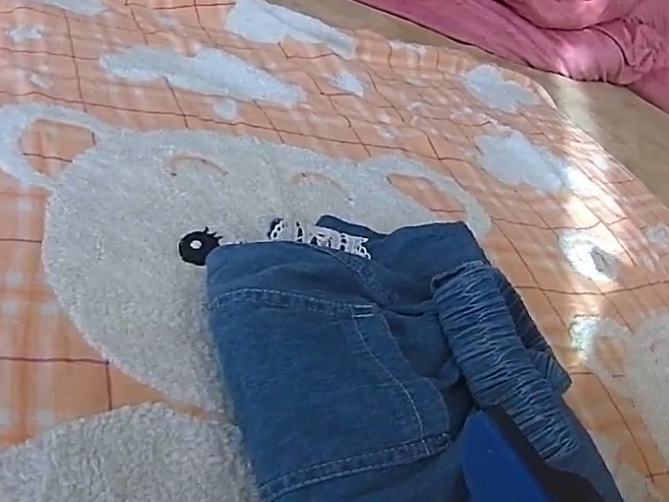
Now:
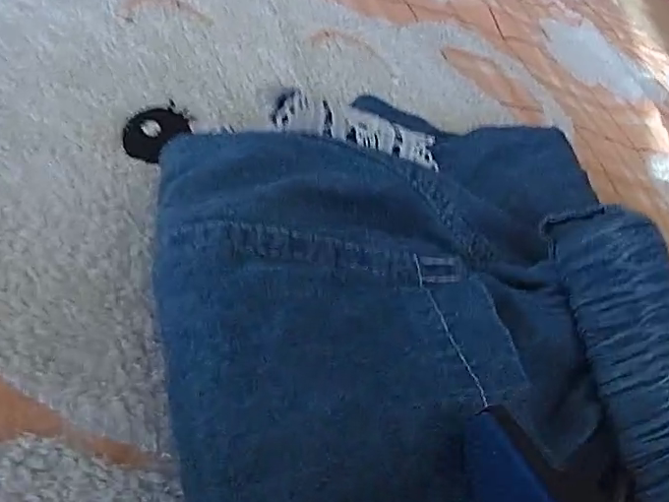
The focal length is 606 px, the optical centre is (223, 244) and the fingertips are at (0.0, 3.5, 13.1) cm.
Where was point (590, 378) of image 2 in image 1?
[452, 355]
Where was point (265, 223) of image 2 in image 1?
[267, 289]
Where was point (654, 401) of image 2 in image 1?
[488, 362]
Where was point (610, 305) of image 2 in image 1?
[459, 316]
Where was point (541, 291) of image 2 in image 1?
[422, 316]
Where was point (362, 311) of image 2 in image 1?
[319, 332]
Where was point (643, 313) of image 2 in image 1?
[479, 317]
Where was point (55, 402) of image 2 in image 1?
[160, 386]
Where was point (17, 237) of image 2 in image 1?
[128, 305]
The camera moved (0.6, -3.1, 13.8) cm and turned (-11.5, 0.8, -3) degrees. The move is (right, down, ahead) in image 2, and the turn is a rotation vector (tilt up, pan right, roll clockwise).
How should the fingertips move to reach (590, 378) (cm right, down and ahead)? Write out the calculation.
Same point in image 1: (452, 355)
Lens distortion: too large to triangulate
Estimated depth ≈ 13.2 cm
Right of the camera ≈ 9.4 cm
Down from the camera ≈ 3.4 cm
Offset = (right, down, depth) − fingertips = (9.4, 3.4, 13.2) − (0.0, 3.5, 13.1) = (9.4, -0.1, 0.1) cm
Would the fingertips close on that exact spot? no
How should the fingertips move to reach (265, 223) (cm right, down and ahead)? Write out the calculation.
Same point in image 1: (267, 289)
Lens distortion: small
Without the rotation = (267, 289) rotated by (11.5, -0.8, 3) degrees = (259, 169)
Parallax in y = 169 − 223 = -54 px
Pixels from centre = 169 − 244 = -75 px
Depth = (focal length × move down − pixels from centre × move ahead) ÷ parallax = (606 × (-3.1) − (-75) × 13.8) ÷ (-54) = (-1878.6 − (-1035)) ÷ (-54) = -843.6 ÷ (-54) = 15.6 cm
Right of the camera = (x − centre x) × depth ÷ focal length = (265 − 223) × 15.6 ÷ 606 = 1.1 cm
Down from the camera = (y − centre y) × depth ÷ focal length = (223 − 244) × 15.6 ÷ 606 = -0.5 cm
Offset = (right, down, depth) − fingertips = (1.1, -0.5, 15.6) − (0.0, 3.5, 13.1) = (1.1, -4.0, 2.5) cm
Would the fingertips close on that exact spot? no
